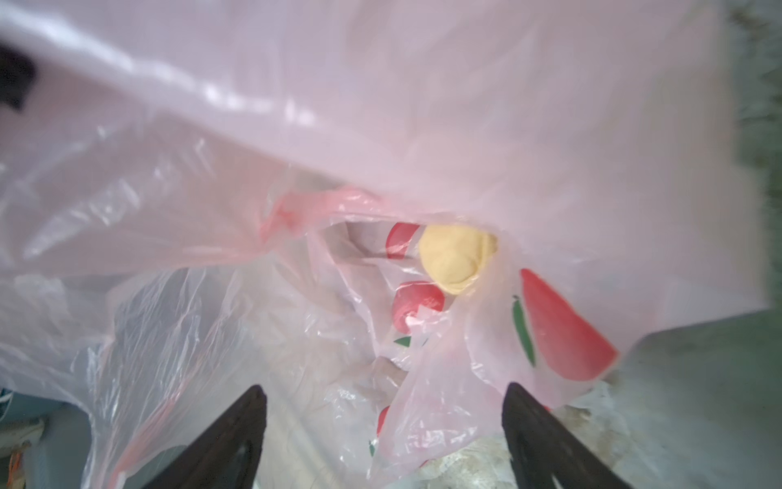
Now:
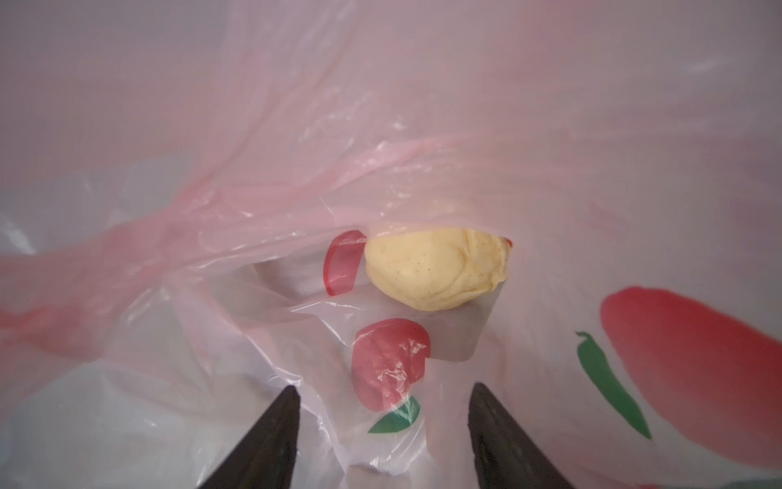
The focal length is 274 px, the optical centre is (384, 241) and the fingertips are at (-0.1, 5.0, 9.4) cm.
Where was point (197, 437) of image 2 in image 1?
[308, 309]
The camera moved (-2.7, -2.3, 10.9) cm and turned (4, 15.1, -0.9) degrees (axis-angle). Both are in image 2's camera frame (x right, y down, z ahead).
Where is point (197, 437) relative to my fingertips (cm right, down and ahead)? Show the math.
Match in image 1: (308, 309)
Lens distortion: small
Without the rotation = (308, 309) rotated by (-4, -15.1, 0.9) degrees = (218, 337)
Disparity in y = 337 - 437 = -100 px
Pixels from centre = 337 - 241 = 96 px
Depth = (focal length * move down - pixels from centre * move ahead) / disparity = (274 * (-2.3) - 96 * 10.9) / (-100) = (-630.2 - 1046.4) / (-100) = -1676.6 / (-100) = 16.8 cm
Right of the camera ≈ -11.6 cm
Down from the camera ≈ 11.3 cm
Offset = (right, down, depth) - fingertips = (-11.6, 11.3, 16.8) - (-0.1, 5.0, 9.4) = (-11.5, 6.3, 7.4) cm
If I closed now, would that point be between the fingertips? no
